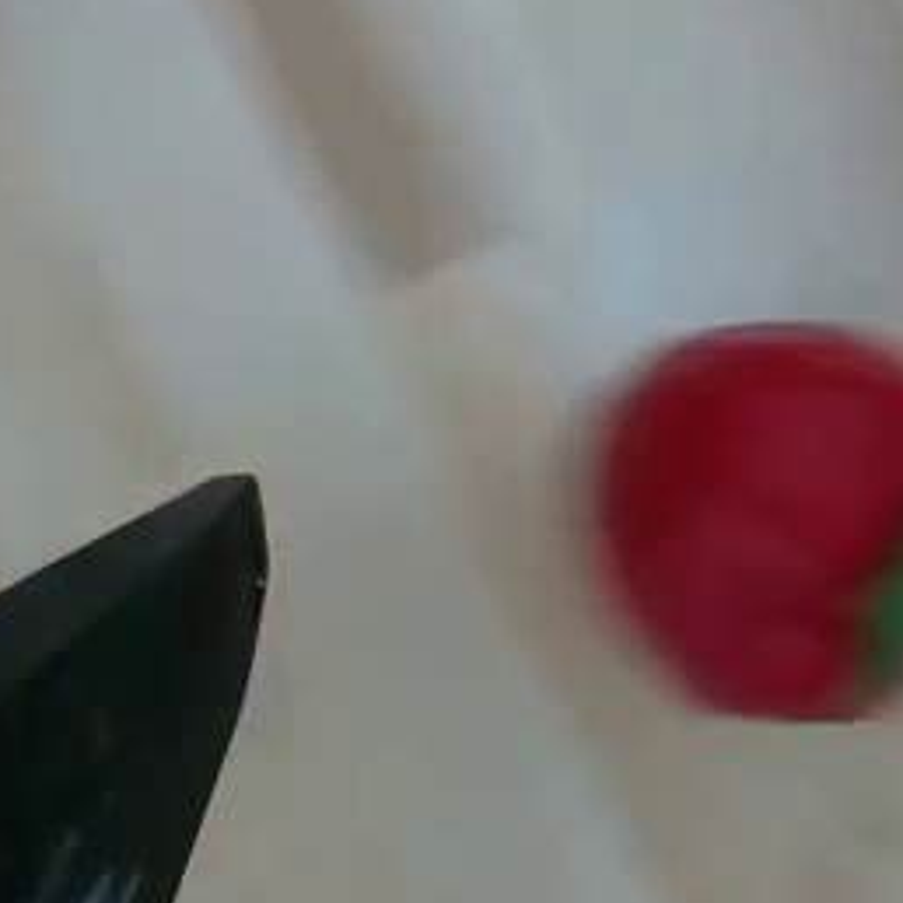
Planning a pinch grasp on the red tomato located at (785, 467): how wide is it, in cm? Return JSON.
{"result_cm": 5.1}
